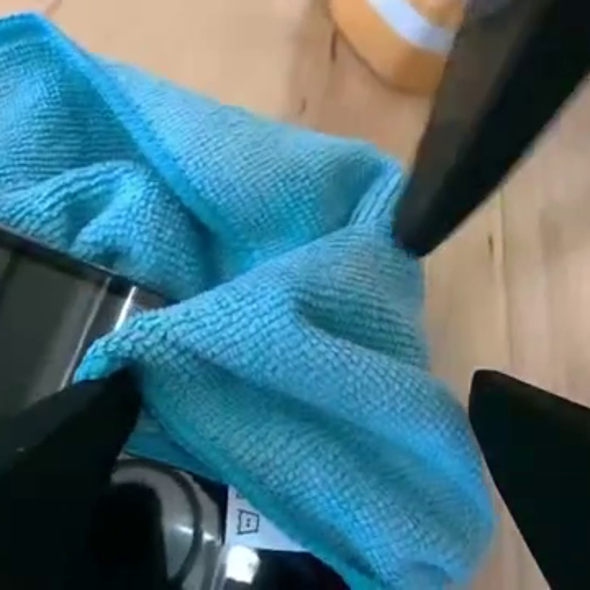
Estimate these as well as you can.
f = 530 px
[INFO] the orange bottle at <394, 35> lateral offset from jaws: Right: 0.046 m.
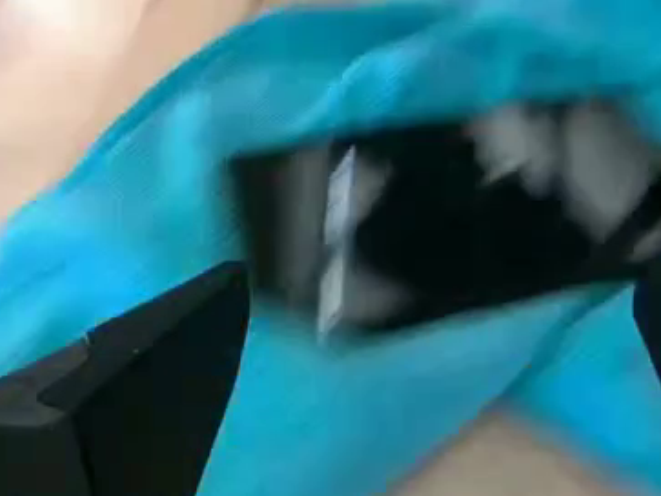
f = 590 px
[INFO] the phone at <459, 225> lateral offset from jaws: Right: 0.012 m.
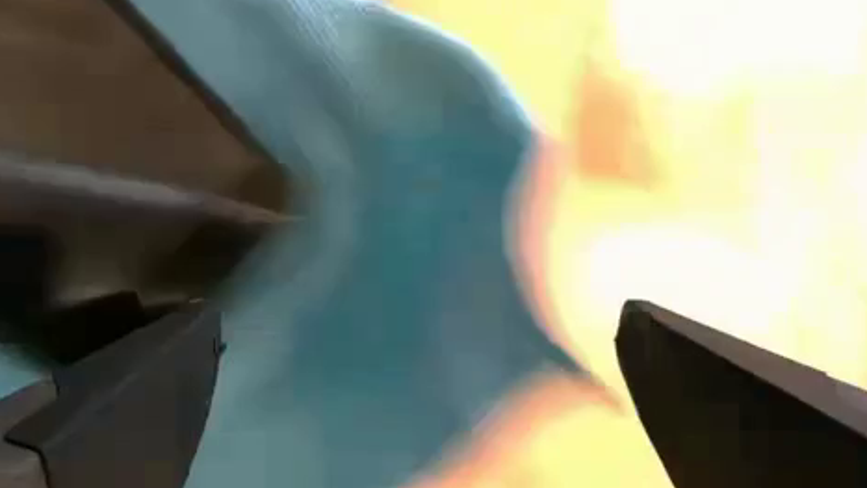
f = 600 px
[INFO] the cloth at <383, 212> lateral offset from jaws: Left: 0.010 m.
